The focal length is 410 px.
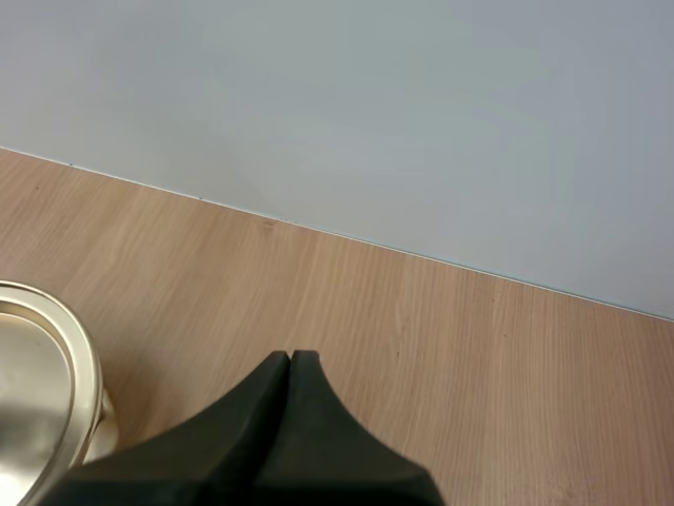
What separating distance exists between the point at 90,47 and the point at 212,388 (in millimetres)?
255

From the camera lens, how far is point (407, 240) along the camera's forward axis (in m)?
0.365

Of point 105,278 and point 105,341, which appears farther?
point 105,278

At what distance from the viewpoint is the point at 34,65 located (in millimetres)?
306

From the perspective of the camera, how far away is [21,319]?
0.251 m

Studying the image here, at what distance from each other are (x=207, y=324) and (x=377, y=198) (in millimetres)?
171

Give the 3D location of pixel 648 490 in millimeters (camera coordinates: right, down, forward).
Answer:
(217, 164, 285)

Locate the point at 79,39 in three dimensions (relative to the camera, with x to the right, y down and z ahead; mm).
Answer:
(-176, -148, 274)

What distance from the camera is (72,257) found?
354 mm

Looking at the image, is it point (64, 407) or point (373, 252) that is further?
point (373, 252)

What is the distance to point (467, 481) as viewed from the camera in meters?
0.281

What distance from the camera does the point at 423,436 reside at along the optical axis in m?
0.294

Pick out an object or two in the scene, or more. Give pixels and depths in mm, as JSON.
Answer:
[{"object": "pot", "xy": [37, 385], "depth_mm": 232}]

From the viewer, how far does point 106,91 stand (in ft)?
1.008

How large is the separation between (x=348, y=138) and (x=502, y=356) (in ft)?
0.698

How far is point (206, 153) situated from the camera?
33.7 cm

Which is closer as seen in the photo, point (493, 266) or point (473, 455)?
point (473, 455)

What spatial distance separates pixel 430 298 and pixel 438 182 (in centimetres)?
10.8
